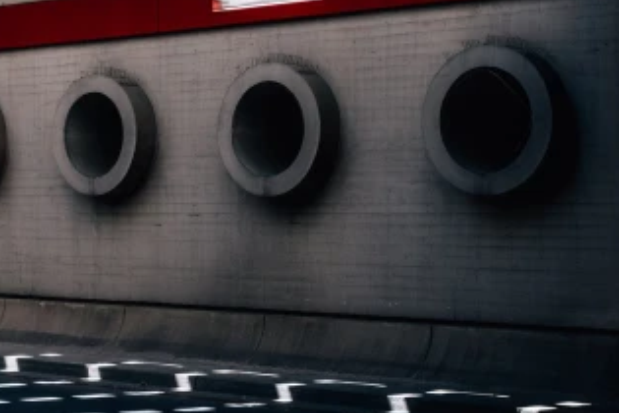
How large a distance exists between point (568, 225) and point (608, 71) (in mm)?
1219

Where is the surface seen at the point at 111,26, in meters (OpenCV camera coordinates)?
(-2.01, -1.82, 17.50)

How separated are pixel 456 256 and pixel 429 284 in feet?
1.23

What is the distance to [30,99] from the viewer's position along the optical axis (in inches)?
736

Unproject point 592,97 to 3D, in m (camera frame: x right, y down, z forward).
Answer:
(2.17, -0.84, 13.47)

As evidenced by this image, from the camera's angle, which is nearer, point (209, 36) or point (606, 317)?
point (606, 317)

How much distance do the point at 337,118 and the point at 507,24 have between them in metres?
2.04

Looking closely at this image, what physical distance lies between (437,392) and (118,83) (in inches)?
220

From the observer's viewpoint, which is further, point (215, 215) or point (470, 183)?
point (215, 215)

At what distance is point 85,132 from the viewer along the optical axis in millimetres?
18159

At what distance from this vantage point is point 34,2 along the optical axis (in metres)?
18.4

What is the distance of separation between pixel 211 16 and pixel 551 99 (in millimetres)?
4175

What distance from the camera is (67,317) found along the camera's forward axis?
59.4 feet

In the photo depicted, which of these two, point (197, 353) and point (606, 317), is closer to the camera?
point (606, 317)

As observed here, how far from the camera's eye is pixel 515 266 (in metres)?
13.9

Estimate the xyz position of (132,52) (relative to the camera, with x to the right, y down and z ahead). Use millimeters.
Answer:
(-1783, -1556, 17421)

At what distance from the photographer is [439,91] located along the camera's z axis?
14.3m

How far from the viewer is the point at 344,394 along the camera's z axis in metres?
13.4

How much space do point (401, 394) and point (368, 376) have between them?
1621 mm

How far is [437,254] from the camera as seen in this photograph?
14529mm

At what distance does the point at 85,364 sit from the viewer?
51.5 ft
